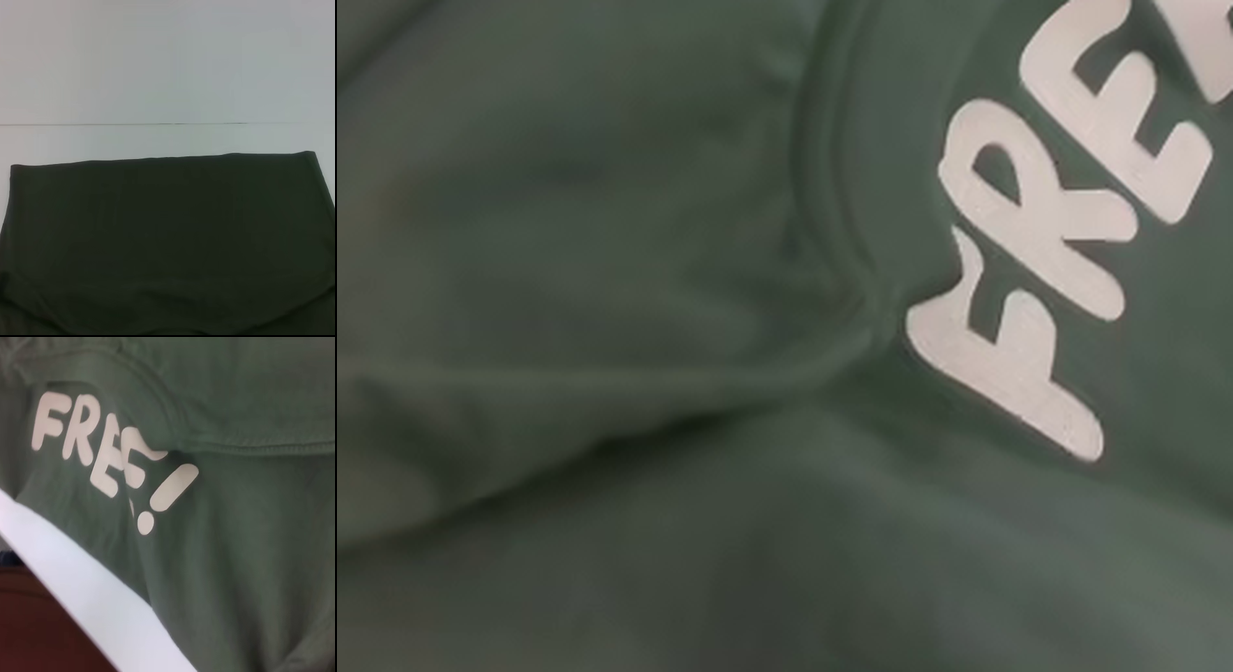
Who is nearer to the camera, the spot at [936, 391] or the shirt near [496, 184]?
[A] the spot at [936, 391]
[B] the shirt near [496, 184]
[B] the shirt near [496, 184]

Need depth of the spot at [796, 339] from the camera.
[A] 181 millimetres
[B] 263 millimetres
[B] 263 millimetres

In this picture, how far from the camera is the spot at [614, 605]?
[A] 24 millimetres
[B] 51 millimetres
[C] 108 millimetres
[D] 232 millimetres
[D] 232 millimetres

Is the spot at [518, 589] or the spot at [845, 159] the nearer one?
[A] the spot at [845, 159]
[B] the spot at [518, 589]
[B] the spot at [518, 589]

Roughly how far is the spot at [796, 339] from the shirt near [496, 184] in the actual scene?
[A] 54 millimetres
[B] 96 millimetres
[A] 54 millimetres

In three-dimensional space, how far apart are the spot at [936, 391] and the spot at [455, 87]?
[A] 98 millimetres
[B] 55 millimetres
[A] 98 millimetres

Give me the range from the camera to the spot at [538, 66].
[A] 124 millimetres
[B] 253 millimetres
[B] 253 millimetres

